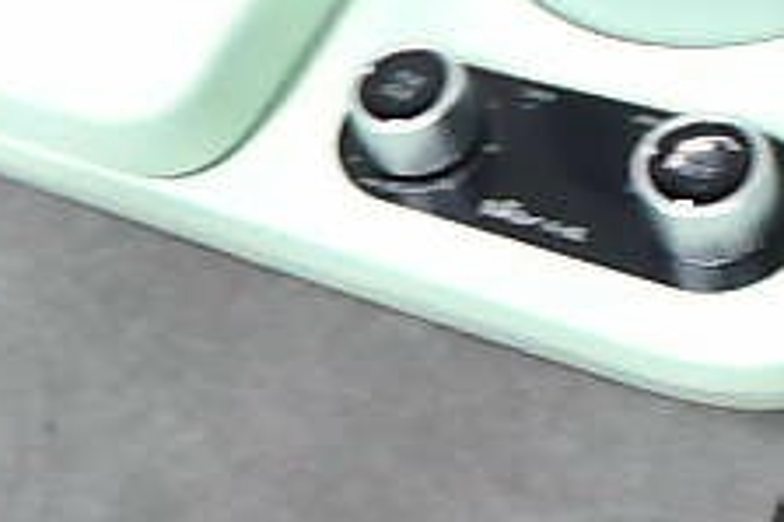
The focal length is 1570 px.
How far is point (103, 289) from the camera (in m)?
0.513
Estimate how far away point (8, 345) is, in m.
0.511
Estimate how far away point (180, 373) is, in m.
0.483
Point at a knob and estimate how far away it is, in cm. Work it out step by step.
Location: (414, 113)
Endpoints: (351, 113), (481, 113)
Apparent size = 481 - 351 = 130 px
Physical size ≈ 3.5 cm
Depth = focal length * physical size / apparent size = 1570 * 3.5 / 130 = 42.3 cm
